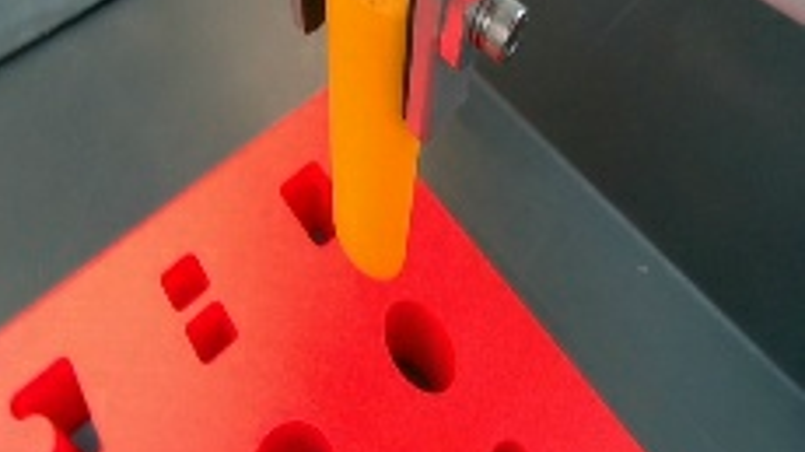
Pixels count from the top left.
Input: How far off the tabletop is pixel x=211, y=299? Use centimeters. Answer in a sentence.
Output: Its height is 4.9 cm.
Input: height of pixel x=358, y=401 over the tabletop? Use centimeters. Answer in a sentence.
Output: Its height is 4.9 cm.
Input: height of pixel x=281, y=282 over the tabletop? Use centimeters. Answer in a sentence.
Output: It's 4.9 cm up.
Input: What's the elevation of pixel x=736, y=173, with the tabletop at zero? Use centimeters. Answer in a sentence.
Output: Its height is 6.0 cm.
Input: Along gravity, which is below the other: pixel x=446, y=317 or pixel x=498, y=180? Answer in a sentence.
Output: It's pixel x=498, y=180.
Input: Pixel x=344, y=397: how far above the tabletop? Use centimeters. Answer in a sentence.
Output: Its height is 4.9 cm.
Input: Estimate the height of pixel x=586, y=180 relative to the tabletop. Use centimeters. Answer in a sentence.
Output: Its height is 0.0 cm.
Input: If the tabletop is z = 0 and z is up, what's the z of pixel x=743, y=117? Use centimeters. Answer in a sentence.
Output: It's 8.2 cm up.
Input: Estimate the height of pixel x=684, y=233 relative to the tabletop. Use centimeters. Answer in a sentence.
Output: Its height is 1.8 cm.
